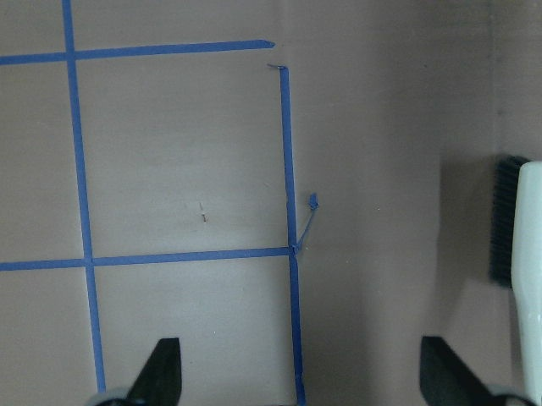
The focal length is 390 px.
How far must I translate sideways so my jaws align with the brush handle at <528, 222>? 246 mm to the right
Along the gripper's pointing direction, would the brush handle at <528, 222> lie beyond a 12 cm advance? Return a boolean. true
